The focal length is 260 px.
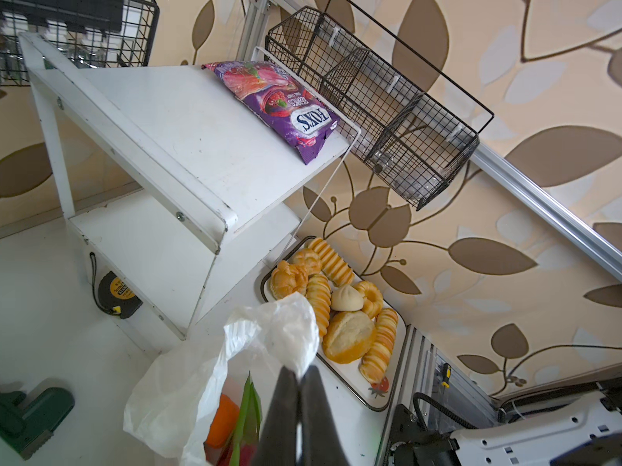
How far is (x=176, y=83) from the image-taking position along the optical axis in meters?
0.274

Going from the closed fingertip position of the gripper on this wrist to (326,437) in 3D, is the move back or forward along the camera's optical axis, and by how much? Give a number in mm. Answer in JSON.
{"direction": "back", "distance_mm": 32}

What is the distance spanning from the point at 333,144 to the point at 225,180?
195 millimetres

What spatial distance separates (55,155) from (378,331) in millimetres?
634

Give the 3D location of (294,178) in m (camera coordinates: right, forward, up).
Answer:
(-0.018, 0.276, 0.054)

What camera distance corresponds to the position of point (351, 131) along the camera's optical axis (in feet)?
1.284

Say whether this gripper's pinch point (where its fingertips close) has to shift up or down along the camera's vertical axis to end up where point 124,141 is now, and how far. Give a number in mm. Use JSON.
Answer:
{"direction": "up", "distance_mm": 115}

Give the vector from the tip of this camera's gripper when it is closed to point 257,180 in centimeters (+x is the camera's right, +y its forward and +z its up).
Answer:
(-4.7, 15.0, 9.7)

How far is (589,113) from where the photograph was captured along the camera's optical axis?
16.25 inches

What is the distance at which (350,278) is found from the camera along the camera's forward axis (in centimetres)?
67.5

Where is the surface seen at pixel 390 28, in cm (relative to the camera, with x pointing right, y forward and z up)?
(14.4, 48.0, 34.9)

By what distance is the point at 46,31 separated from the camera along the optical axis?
0.199m

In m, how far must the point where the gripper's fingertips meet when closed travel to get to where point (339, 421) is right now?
0.481

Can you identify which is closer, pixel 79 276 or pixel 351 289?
pixel 79 276

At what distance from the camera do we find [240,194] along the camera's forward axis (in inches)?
8.78

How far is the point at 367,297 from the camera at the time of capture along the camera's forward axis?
0.658 meters

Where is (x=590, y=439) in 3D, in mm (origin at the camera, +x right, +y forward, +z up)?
(321, 312, -221)

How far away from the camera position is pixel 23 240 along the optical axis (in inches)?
16.02

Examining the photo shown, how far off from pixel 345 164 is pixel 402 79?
208 mm

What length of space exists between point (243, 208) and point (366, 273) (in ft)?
1.902

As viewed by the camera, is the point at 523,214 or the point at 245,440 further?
the point at 523,214

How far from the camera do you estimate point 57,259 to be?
0.413 m

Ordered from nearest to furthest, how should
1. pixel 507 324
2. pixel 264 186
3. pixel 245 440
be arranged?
pixel 264 186 → pixel 245 440 → pixel 507 324

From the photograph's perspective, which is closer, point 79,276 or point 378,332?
point 79,276

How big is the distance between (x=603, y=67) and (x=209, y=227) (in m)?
0.574

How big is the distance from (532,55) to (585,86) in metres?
0.085

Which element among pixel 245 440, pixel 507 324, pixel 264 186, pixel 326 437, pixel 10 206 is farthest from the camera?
pixel 507 324
